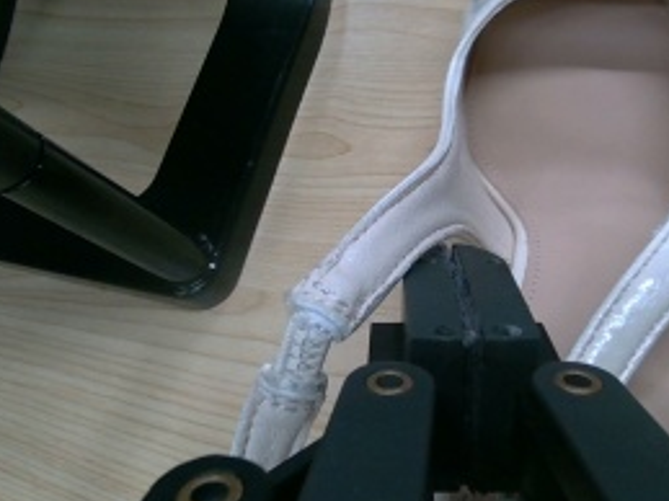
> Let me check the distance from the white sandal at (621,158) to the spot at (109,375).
18.0 cm
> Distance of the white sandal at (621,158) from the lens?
15.8 cm
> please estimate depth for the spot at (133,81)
25.0 cm
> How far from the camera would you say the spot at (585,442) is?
5.8 cm
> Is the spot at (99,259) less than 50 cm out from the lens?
yes
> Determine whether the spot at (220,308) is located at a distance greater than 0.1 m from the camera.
yes
